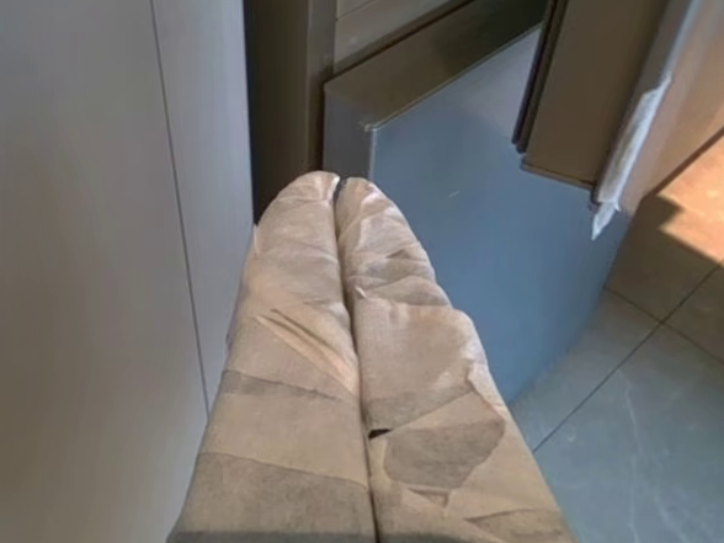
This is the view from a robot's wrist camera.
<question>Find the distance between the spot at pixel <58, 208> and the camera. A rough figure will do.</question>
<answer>0.44 m</answer>
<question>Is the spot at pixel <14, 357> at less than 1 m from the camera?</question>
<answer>Yes</answer>
